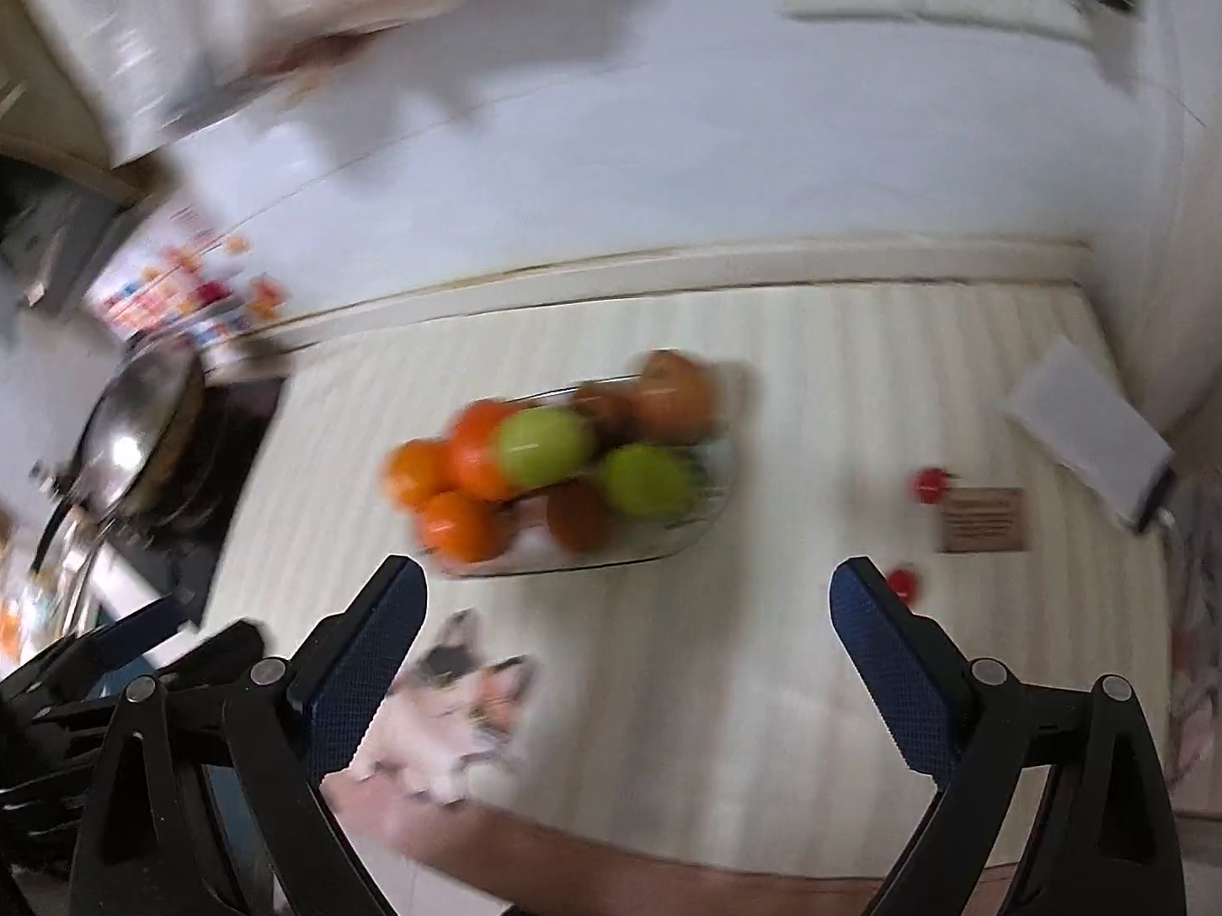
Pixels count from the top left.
Query: Which way would a fan aimed from the green apple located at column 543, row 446 at the small brown card located at column 978, row 519 push the air, right or left as seen by the camera?
Result: Right
Query: When passing the green apple over to the small brown card located at column 978, row 519, does the object travel rightward in the photo?
Result: Yes
